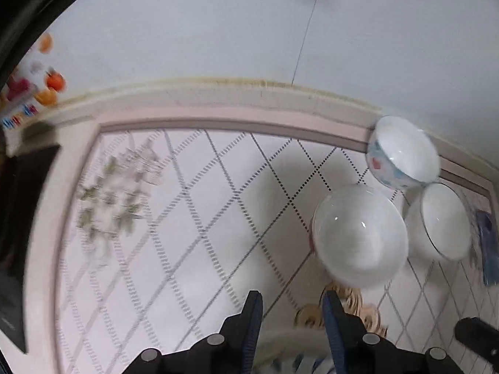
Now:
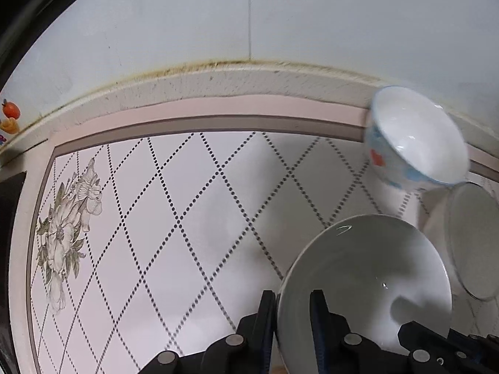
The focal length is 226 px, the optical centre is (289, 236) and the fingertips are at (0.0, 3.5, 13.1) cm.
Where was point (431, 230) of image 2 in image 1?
[411, 216]
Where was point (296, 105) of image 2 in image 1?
[320, 123]
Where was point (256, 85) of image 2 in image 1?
[293, 104]
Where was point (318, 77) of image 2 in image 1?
[338, 104]
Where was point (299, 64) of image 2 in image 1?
[325, 93]
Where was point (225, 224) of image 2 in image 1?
[273, 200]
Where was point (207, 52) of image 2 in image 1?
[261, 73]
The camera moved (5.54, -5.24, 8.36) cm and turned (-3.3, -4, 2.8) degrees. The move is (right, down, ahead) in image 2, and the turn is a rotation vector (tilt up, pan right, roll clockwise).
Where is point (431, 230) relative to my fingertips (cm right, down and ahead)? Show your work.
Match in image 1: (411, 216)
Lens distortion: too large to triangulate
Depth ≈ 19.6 cm
Right of the camera ≈ 14.4 cm
Down from the camera ≈ -0.6 cm
Offset = (right, down, depth) − fingertips = (14.4, -0.6, 19.6) − (0.0, 3.5, 13.1) = (14.4, -4.1, 6.5) cm
Between the fingers? no
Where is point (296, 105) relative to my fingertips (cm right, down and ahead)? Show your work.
Match in image 1: (320, 123)
Lens distortion: too large to triangulate
Depth ≈ 23.4 cm
Right of the camera ≈ 0.8 cm
Down from the camera ≈ -15.4 cm
Offset = (right, down, depth) − fingertips = (0.8, -15.4, 23.4) − (0.0, 3.5, 13.1) = (0.8, -18.9, 10.3) cm
Between the fingers? no
